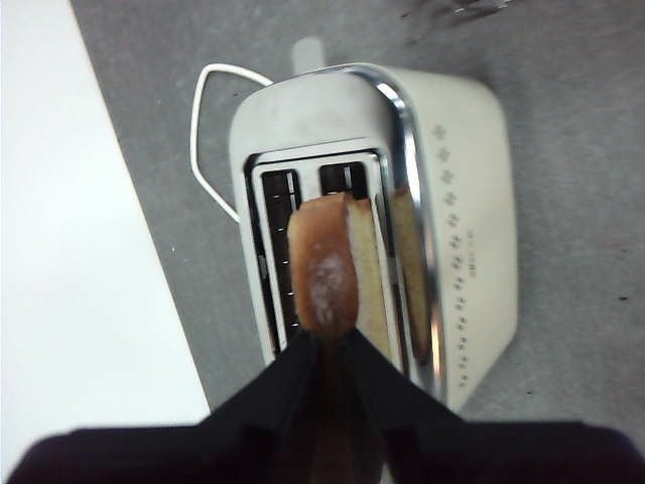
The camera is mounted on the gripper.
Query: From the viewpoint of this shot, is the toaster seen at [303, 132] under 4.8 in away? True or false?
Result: False.
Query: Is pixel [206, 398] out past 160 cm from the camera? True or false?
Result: False.
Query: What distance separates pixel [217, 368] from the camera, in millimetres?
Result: About 740 mm.
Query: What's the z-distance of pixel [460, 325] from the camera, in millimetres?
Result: I'd say 293 mm.
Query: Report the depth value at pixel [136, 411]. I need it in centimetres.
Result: That's 68.0 cm.
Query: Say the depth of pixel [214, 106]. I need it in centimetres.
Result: 58.8 cm.
